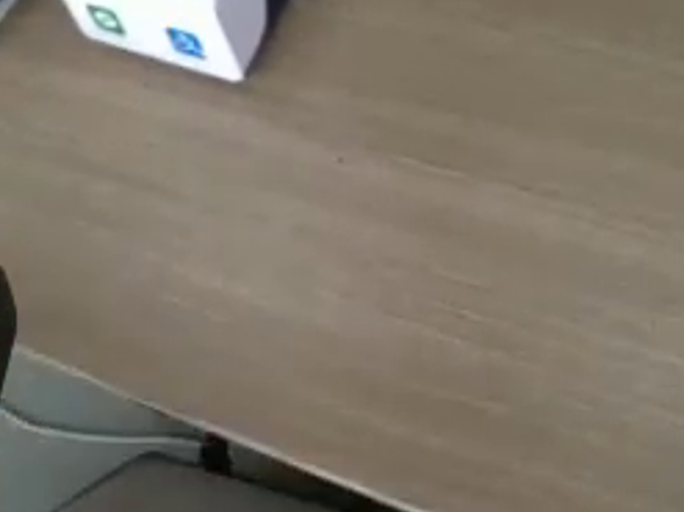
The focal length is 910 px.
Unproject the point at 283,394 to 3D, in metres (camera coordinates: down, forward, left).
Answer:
(0.060, 0.387, 0.026)

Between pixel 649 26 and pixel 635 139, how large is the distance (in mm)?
57

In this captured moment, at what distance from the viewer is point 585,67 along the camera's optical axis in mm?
425

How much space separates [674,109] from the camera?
0.405 m

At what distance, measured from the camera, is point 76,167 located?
1.493 ft

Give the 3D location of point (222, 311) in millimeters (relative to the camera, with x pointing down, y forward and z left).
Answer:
(25, 410, 55)

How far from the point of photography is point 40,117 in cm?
47.2

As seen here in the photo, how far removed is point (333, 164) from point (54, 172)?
14.3 cm

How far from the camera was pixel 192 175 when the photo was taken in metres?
0.444

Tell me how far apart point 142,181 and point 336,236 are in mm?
103

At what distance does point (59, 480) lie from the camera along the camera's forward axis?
112.6 cm

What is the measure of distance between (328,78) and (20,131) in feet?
0.533

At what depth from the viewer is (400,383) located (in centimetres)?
38.5

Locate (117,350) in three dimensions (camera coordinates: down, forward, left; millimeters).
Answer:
(43, 409, 103)

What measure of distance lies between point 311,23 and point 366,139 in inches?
3.00

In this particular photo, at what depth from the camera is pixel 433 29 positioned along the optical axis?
455 mm

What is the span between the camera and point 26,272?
1.420 ft

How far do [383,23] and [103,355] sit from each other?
0.699 ft

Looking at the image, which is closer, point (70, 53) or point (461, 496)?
point (461, 496)
